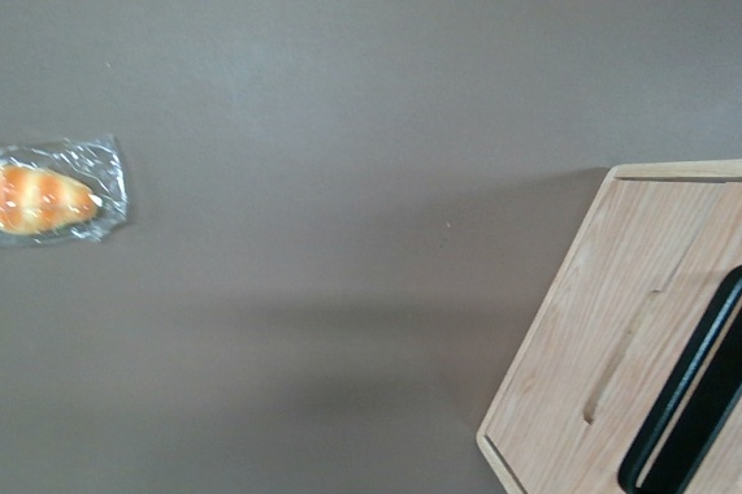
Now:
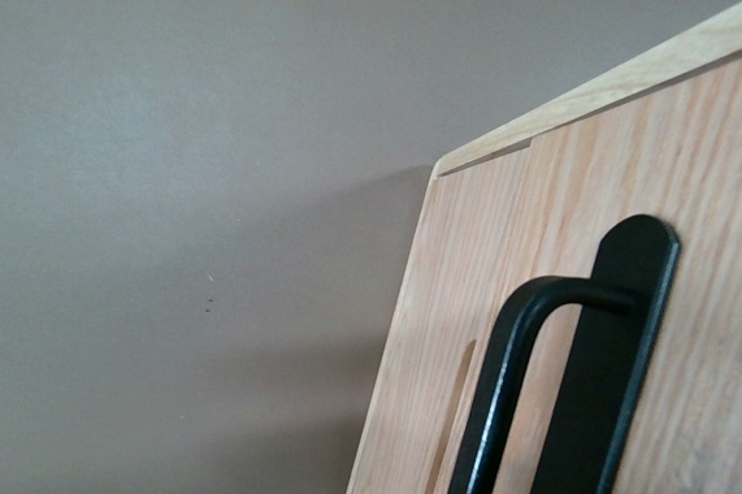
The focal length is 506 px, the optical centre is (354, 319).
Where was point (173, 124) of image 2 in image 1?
[448, 117]
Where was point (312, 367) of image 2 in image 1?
[499, 295]
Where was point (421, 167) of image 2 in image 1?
[601, 168]
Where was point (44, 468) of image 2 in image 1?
[320, 335]
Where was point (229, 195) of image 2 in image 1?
[473, 171]
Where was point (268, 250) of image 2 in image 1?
[489, 211]
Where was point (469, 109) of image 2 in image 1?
[643, 131]
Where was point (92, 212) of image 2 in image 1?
[385, 170]
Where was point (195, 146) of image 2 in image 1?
[459, 134]
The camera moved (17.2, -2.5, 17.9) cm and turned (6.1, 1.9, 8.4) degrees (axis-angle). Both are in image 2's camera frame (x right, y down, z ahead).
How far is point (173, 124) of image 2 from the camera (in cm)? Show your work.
Match in image 1: (448, 117)
Lens distortion: small
Without the rotation = (448, 117) rotated by (-6.1, -1.9, -8.4) degrees = (402, 168)
Parallax in x = 402 − 173 = 229 px
Pixels from centre = 402 − 354 = 48 px
Depth = (focal length × move right − pixels from centre × move ahead) / parallax = (506 × 17.2 − 48 × 17.9) / 229 = (8703.2 − 859.2) / 229 = 7844 / 229 = 34.3 cm
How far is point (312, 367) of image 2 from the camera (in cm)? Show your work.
Match in image 1: (499, 295)
Lens distortion: small
Without the rotation = (499, 295) rotated by (-6.1, -1.9, -8.4) degrees = (480, 329)
Parallax in x = 480 − 312 = 168 px
Pixels from centre = 480 − 354 = 126 px
Depth = (focal length × move right − pixels from centre × move ahead) / parallax = (506 × 17.2 − 126 × 17.9) / 168 = (8703.2 − 2255.4) / 168 = 6447.8 / 168 = 38.4 cm
